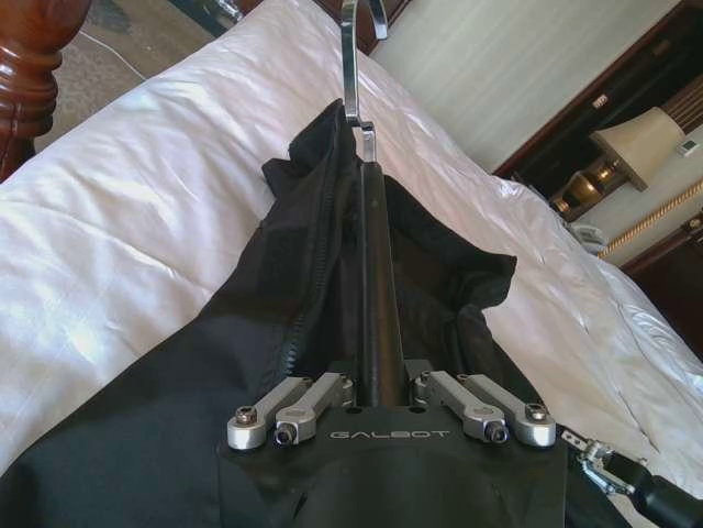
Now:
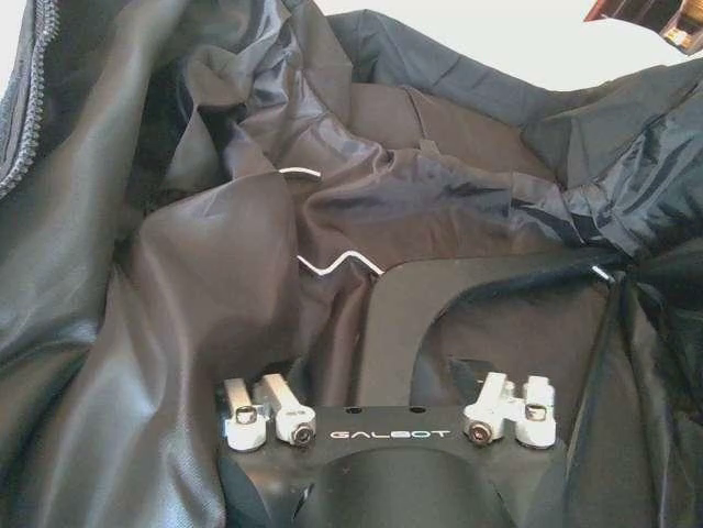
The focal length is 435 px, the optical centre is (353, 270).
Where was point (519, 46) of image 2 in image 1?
[460, 196]
